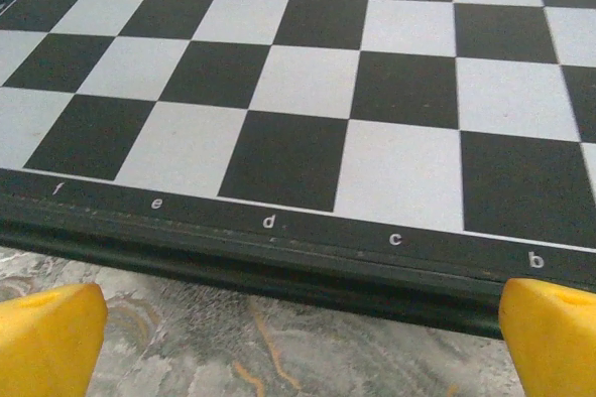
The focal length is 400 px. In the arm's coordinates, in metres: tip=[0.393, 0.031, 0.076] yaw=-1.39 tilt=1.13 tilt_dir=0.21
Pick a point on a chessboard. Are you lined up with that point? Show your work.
Chessboard: pixel (391, 120)
Where the gripper would land if lowered straight down: (311, 359)
Error right in the image ≈ 0.033 m
Error up in the image ≈ 0.071 m
Image right, in the arm's axes = (cos(yaw), sin(yaw)) = (cos(-1.39), sin(-1.39)) = (0.180, -0.984)
Image up, in the arm's axes = (-sin(yaw), cos(yaw)) = (0.984, 0.180)
Move = error right × image right + error up × image up = 0.033 × (0.180, -0.984) + 0.071 × (0.984, 0.180) = (0.076, -0.020) m
Target = tip + move = (0.393, 0.031) + (0.076, -0.020) = (0.469, 0.011) m
Length of the move = √(0.076² + (-0.020)²) = 0.079 m
Lined up (within 0.02 m)? 0.079 ≥ 0.02, so no
